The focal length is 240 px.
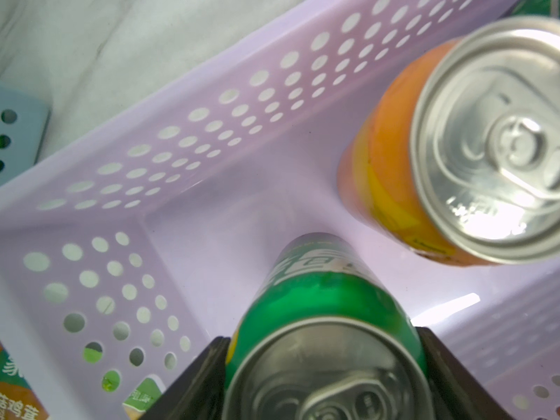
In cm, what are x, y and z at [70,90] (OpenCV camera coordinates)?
(-13.9, -7.5, 17.8)

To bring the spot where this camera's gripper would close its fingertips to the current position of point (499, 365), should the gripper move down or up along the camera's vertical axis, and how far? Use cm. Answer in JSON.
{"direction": "down", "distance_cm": 6.1}

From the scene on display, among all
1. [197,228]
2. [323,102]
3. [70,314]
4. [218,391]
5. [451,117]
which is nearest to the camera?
[451,117]

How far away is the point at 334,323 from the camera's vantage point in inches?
2.41

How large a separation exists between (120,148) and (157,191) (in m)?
0.059

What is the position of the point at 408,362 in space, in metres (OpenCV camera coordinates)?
(0.034, 0.038, 0.059)

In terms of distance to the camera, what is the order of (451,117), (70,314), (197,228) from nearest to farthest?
(451,117)
(70,314)
(197,228)

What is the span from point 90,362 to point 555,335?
0.295 metres

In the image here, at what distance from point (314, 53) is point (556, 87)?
0.082 m

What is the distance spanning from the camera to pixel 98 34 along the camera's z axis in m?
0.172

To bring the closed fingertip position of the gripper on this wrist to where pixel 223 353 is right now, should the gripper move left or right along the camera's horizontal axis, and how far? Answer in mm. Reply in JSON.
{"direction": "left", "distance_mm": 31}

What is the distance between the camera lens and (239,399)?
65mm

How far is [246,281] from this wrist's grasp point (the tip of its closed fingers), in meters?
0.088

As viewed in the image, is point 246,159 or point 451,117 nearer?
point 451,117

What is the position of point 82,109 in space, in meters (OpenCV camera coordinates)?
(-0.132, -0.064, 0.178)

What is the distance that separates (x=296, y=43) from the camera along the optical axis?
0.300 ft

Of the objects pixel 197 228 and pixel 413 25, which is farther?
pixel 197 228

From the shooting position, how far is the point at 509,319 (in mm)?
156

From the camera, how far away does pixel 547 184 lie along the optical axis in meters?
0.049

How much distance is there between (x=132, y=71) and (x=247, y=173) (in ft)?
0.327

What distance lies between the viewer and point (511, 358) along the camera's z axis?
6.24 inches

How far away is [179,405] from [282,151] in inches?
5.25

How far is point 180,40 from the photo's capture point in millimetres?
167

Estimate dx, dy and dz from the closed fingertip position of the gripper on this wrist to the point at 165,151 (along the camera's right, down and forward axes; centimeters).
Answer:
(-6.4, -7.6, 2.2)

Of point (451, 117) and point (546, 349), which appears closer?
point (451, 117)

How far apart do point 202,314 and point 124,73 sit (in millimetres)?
165

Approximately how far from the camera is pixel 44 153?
18.3 cm
